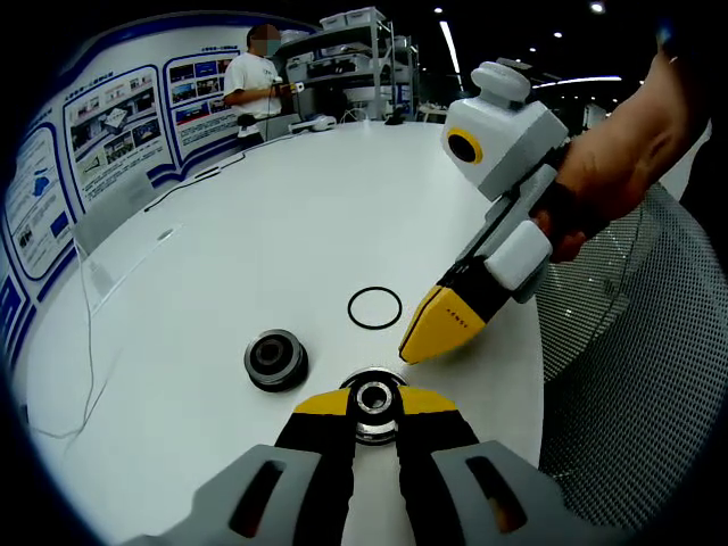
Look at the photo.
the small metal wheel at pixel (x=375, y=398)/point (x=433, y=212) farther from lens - point (x=433, y=212)
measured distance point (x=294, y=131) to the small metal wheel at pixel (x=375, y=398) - 154.9 cm
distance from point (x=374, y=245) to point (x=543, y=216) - 18.6 cm
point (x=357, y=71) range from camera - 163.7 cm
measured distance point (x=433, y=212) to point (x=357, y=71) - 228.8 cm
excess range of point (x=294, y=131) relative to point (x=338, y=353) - 106.4 cm
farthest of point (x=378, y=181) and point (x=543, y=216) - point (x=378, y=181)
